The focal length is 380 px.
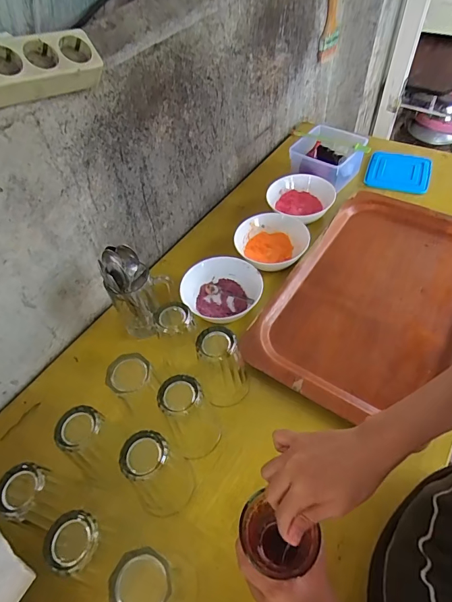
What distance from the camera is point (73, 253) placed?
2.054 feet

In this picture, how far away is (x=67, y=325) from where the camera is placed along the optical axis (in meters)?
0.693

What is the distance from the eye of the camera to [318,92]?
1179 millimetres

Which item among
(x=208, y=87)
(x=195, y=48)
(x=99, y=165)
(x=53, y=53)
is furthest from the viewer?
(x=208, y=87)

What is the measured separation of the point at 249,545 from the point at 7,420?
435 mm

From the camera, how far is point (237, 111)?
85.1cm

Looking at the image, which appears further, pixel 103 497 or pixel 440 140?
pixel 440 140

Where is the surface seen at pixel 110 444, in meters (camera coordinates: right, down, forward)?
(-0.165, 0.206, 0.559)

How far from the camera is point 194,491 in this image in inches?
21.03

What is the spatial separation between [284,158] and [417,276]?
0.499 meters

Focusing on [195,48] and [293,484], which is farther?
[195,48]

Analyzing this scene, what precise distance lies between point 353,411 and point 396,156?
684mm

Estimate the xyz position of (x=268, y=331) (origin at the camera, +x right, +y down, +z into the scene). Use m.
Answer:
(0.073, 0.051, 0.660)

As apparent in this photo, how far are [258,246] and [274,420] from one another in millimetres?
362

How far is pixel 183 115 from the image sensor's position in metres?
0.706

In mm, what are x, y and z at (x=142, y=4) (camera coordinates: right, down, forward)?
(-127, -452, 569)

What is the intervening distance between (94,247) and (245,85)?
0.492m

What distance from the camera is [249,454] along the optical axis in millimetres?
561

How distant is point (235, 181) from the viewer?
0.961 meters

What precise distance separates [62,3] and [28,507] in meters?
0.669

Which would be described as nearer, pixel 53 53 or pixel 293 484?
pixel 293 484

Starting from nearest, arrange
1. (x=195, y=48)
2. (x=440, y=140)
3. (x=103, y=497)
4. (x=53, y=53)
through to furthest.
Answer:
(x=53, y=53), (x=103, y=497), (x=195, y=48), (x=440, y=140)

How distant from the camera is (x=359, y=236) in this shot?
2.572ft
